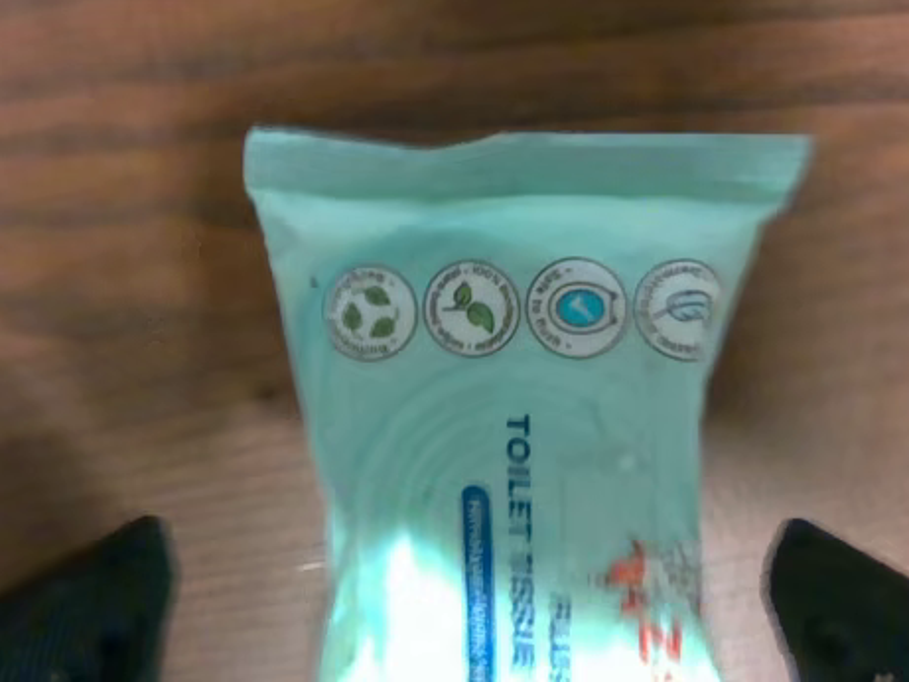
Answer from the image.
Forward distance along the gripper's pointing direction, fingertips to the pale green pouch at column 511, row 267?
1.0 centimetres
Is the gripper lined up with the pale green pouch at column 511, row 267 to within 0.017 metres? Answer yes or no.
no
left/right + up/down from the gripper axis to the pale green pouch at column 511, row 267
right: 0.7 centimetres and up: 4.2 centimetres
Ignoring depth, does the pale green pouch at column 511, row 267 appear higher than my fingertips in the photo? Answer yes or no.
yes
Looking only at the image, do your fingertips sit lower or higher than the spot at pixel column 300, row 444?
lower
